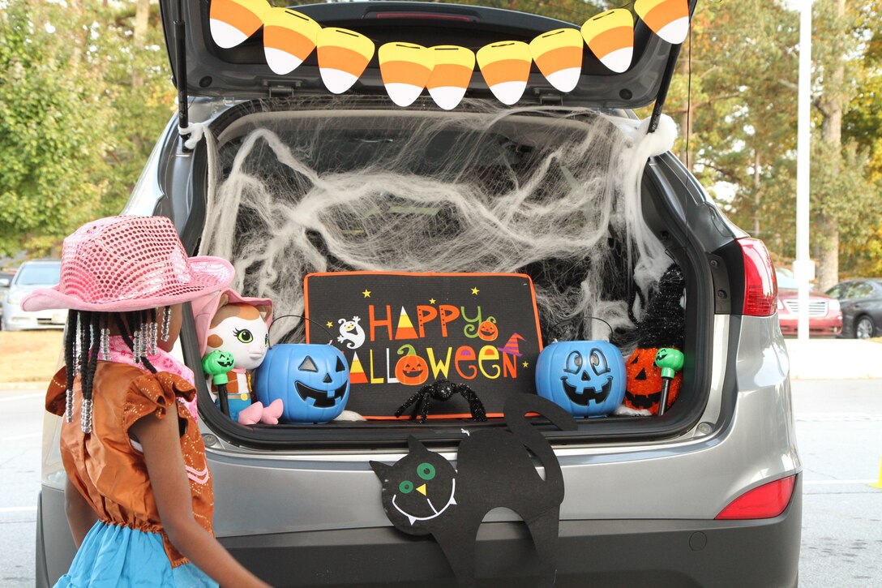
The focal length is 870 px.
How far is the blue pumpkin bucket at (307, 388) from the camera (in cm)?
295.5
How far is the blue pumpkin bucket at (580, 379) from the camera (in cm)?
311.9
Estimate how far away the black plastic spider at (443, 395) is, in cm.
306.4
